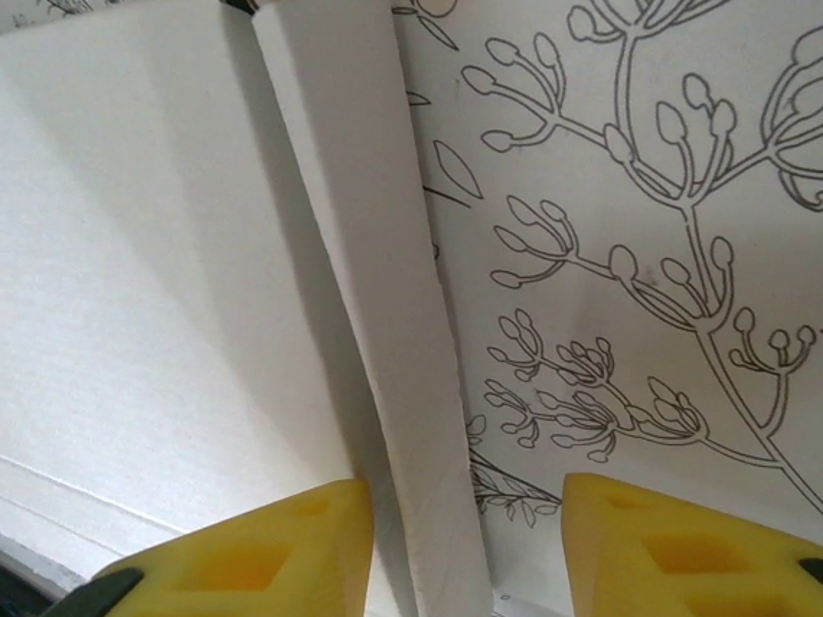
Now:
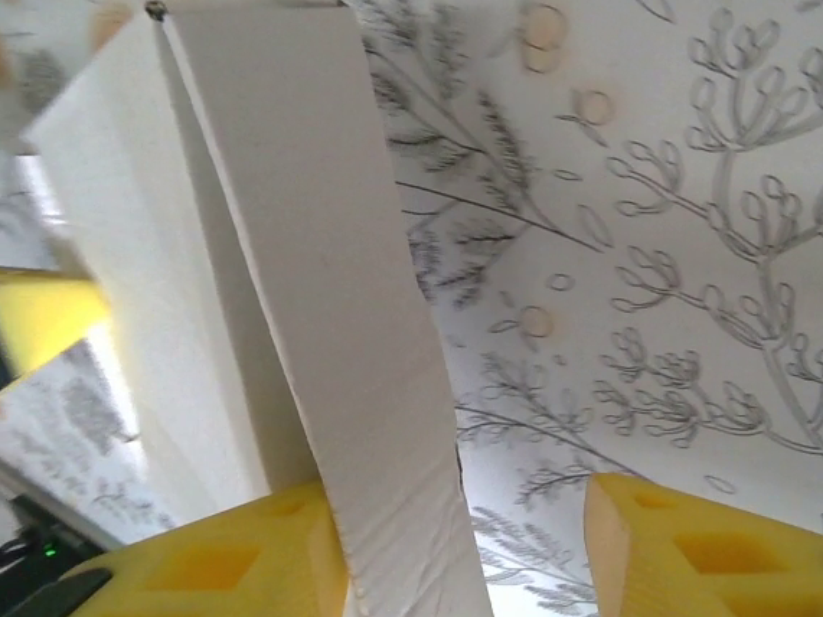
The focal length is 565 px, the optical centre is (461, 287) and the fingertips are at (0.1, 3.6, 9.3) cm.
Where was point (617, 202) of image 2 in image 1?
[483, 133]
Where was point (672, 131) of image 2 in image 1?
[547, 16]
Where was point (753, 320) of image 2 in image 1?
[679, 292]
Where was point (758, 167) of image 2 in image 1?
[674, 62]
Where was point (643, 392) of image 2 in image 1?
[545, 394]
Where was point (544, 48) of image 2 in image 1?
out of view
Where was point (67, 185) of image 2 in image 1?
out of view
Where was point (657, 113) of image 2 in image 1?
out of view
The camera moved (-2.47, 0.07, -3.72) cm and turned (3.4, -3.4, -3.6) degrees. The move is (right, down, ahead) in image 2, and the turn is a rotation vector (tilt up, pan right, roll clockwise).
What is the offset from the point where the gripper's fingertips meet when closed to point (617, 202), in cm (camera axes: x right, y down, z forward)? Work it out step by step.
Same point in image 1: (483, 133)
Lens distortion: small
Without the rotation = (483, 133) rotated by (-3.4, 3.4, 3.6) degrees = (525, 171)
Disparity in x = 525 - 617 = -92 px
Pixels from centre = 525 - 461 = 64 px
Depth = (focal length * move right - pixels from centre * move ahead) / disparity = (565 * (-2.47) - 64 * (-3.72)) / (-92) = (-1395.55 - (-238.08)) / (-92) = -1157.47 / (-92) = 12.6 cm
Right of the camera = (x - centre x) * depth / focal length = (617 - 461) * 12.6 / 565 = 3.5 cm
Down from the camera = (y - centre y) * depth / focal length = (202 - 287) * 12.6 / 565 = -1.9 cm
Offset = (right, down, depth) - fingertips = (3.5, -1.9, 12.6) - (0.1, 3.6, 9.3) = (3.4, -5.5, 3.3) cm
Would the fingertips close on that exact spot? no
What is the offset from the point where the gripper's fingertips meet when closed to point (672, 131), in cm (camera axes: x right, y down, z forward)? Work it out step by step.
Same point in image 1: (547, 16)
Lens distortion: small
Without the rotation = (547, 16) rotated by (-3.4, 3.4, 3.6) degrees = (595, 60)
Disparity in x = 595 - 672 = -77 px
Pixels from centre = 595 - 461 = 134 px
Depth = (focal length * move right - pixels from centre * move ahead) / disparity = (565 * (-2.47) - 134 * (-3.72)) / (-77) = (-1395.55 - (-498.48)) / (-77) = -897.07 / (-77) = 11.7 cm
Right of the camera = (x - centre x) * depth / focal length = (672 - 461) * 11.7 / 565 = 4.4 cm
Down from the camera = (y - centre y) * depth / focal length = (131 - 287) * 11.7 / 565 = -3.2 cm
Offset = (right, down, depth) - fingertips = (4.4, -3.2, 11.7) - (0.1, 3.6, 9.3) = (4.3, -6.8, 2.4) cm
Would the fingertips close on that exact spot? no
